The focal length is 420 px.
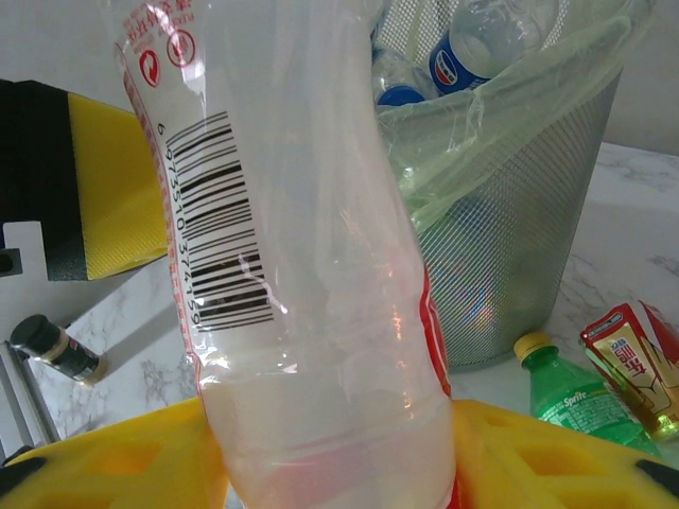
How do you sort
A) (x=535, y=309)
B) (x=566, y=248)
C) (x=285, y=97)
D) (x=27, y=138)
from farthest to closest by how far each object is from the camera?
(x=535, y=309), (x=566, y=248), (x=27, y=138), (x=285, y=97)

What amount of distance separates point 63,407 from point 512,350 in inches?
20.00

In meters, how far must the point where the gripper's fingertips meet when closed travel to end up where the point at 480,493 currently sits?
0.032

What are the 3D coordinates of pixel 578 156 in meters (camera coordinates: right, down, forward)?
(0.136, -0.058, 0.235)

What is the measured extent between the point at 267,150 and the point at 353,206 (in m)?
0.016

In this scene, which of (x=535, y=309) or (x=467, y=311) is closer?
(x=467, y=311)

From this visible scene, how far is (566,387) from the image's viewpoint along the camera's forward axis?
303 mm

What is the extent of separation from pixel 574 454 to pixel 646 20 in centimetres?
20.5

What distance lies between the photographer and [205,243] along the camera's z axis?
0.221 feet

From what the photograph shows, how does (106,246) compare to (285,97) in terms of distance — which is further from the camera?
(106,246)

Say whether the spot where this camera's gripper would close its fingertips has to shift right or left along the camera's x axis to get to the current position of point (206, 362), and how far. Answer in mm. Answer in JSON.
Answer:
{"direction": "left", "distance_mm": 23}

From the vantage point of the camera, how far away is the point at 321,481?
0.066m

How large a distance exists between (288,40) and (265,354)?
0.160 ft

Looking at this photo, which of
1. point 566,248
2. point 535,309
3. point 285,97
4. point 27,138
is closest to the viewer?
point 285,97

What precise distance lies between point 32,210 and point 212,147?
0.312 ft

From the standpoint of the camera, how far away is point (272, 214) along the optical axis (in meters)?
0.065

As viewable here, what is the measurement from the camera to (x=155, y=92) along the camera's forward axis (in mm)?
69

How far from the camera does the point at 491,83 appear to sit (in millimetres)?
169

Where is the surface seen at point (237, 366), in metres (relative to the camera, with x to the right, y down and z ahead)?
(-0.016, 0.017, 0.067)

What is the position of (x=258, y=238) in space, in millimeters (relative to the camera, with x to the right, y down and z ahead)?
(-13, -3, 65)

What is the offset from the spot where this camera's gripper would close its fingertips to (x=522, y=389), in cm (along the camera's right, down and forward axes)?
(15.9, 7.9, 26.9)

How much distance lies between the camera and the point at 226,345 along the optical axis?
6.7 cm

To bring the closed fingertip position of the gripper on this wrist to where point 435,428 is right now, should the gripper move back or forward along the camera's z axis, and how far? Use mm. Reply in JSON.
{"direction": "back", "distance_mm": 21}

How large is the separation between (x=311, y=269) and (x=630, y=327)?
334mm

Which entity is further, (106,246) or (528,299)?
(528,299)

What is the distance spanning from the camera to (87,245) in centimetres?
12.9

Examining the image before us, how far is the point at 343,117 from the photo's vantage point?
2.61 inches
